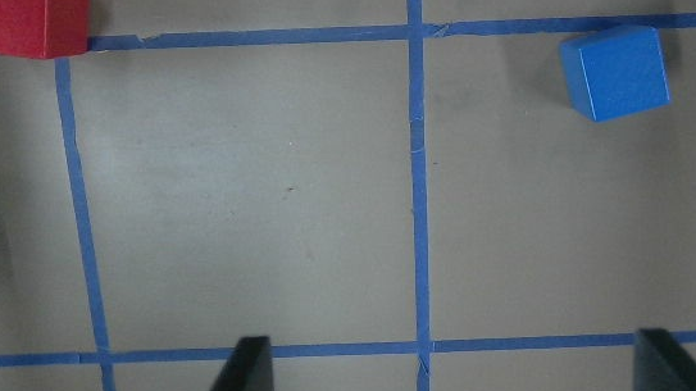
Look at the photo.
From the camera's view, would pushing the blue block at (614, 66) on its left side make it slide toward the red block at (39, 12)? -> no
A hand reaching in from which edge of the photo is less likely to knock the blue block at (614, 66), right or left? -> left
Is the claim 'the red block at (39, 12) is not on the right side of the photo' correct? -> yes
